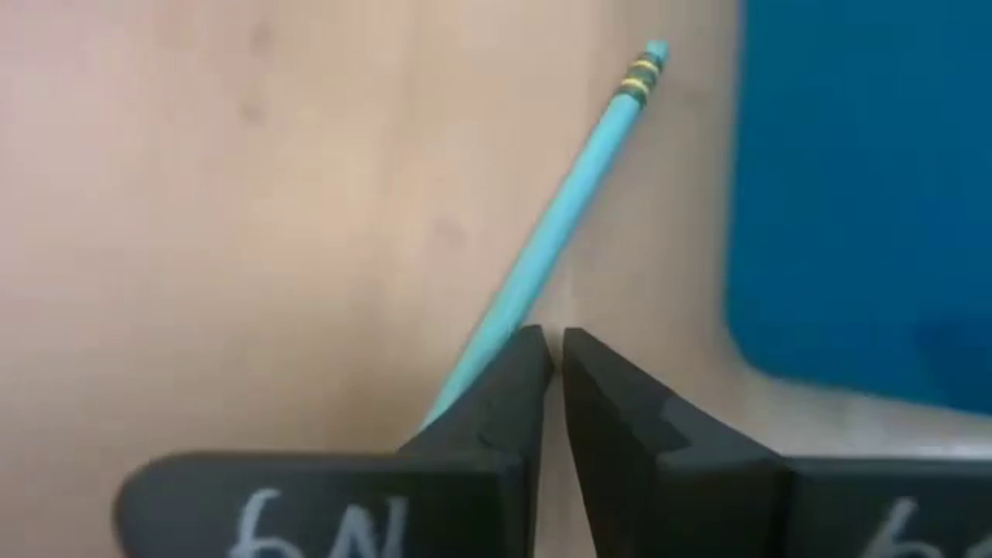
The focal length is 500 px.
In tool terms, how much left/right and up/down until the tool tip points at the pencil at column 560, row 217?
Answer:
right: 0.2 cm and up: 3.2 cm
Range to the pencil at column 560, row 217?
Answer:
~9.9 cm
